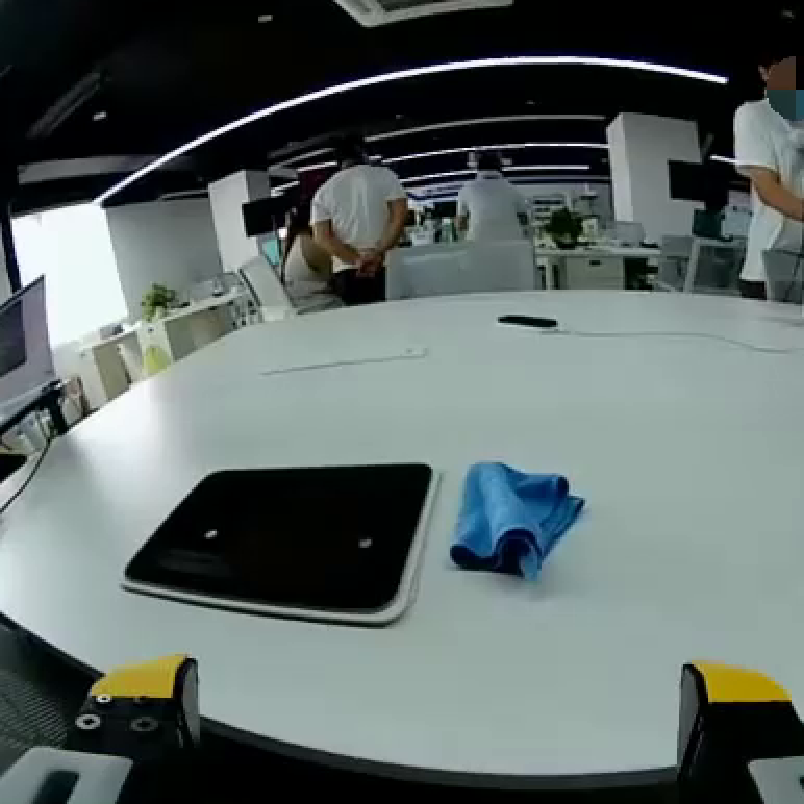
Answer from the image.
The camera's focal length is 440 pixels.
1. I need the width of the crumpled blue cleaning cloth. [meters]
Approximately 0.072 meters.
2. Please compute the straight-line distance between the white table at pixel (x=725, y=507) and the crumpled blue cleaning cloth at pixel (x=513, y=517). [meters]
Approximately 0.166 meters.
